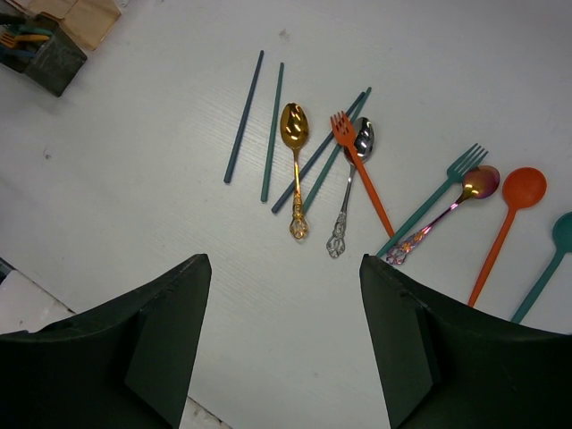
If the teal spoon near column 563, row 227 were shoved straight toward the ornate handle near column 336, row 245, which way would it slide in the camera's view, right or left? Left
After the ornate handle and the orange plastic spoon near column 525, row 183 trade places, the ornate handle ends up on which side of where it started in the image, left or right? Right
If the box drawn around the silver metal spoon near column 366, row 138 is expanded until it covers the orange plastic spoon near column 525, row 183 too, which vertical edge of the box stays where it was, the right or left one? Left
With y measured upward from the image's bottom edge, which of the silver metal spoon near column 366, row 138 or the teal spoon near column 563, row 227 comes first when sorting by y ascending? The teal spoon
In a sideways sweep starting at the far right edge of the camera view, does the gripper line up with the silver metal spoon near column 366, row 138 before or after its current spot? Before
